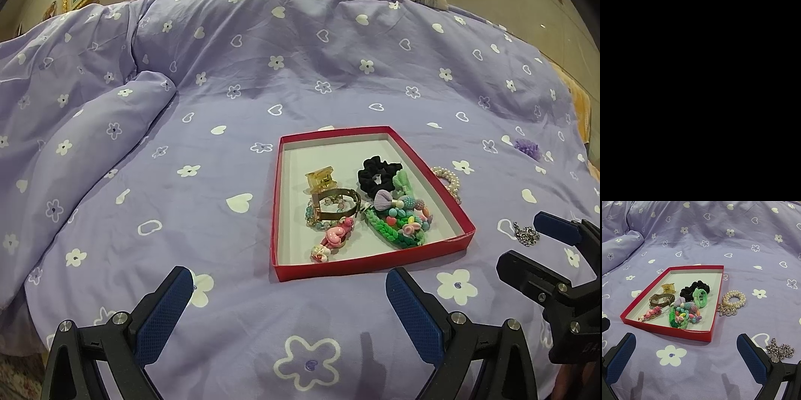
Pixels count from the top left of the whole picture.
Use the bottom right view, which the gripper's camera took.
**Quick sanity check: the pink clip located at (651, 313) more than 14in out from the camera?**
nope

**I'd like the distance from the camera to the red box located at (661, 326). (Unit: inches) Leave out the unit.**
7.8

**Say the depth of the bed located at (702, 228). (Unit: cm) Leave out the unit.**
53.4

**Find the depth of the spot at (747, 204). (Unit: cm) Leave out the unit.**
44.0

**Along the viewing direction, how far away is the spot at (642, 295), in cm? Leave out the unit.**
31.4

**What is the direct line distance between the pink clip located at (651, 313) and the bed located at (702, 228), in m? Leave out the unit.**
0.494

